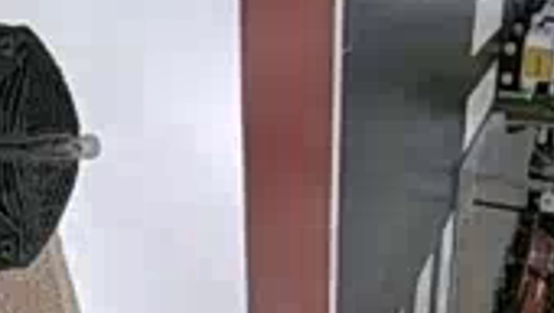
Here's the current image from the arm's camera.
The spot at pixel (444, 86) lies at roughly 221 in from the camera.
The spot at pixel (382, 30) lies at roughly 147 in from the camera.
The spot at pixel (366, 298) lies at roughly 164 in from the camera.
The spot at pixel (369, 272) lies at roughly 164 in from the camera.
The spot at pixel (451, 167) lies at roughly 254 in from the camera.
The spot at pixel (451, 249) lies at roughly 267 in from the camera.
